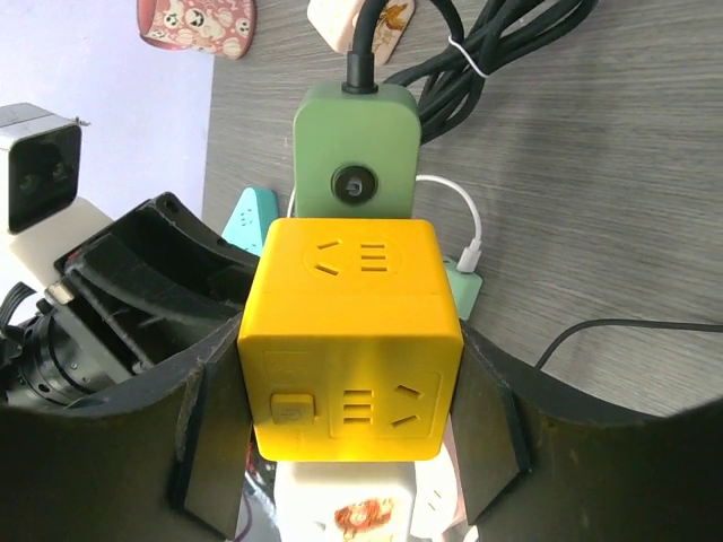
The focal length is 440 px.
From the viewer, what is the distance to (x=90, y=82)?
609 mm

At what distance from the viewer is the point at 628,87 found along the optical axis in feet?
0.761

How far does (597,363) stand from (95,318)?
10.14 inches

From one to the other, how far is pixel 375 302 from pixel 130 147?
0.679 meters

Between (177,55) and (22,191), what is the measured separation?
0.589 metres

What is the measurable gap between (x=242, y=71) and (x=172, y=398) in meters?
0.591

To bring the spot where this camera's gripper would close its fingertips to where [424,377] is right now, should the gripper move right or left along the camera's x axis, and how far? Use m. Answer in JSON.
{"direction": "right", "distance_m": 0.019}

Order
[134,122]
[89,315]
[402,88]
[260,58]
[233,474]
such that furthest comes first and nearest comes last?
[134,122] > [260,58] > [89,315] > [402,88] > [233,474]

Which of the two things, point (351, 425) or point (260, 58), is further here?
point (260, 58)

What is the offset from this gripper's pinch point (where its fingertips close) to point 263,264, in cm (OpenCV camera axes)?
(-2.8, -2.0, -1.4)

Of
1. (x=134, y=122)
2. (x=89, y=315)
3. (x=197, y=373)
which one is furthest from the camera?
(x=134, y=122)

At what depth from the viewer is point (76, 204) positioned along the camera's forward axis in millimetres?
209

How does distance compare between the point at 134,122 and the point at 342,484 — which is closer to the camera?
the point at 342,484

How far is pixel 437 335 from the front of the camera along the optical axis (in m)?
0.111

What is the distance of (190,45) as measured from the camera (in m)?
0.530

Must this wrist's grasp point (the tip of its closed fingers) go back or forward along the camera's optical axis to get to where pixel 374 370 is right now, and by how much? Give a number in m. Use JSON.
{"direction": "back", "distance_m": 0.034}

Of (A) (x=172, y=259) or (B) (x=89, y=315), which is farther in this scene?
(A) (x=172, y=259)

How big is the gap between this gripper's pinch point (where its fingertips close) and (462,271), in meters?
0.167

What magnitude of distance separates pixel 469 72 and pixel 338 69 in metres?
0.207

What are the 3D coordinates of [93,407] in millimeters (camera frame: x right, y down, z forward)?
(-42, 21, 69)

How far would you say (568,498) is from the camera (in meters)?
0.063

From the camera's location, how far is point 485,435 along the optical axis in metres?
0.098

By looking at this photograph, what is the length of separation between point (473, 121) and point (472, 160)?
0.089 ft

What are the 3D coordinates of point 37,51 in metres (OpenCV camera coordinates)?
(-0.421, -0.283, 0.567)

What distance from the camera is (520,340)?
28.7cm

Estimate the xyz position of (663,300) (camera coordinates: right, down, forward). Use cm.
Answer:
(15.4, 1.6, 22.4)

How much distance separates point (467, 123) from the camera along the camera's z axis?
1.022 ft
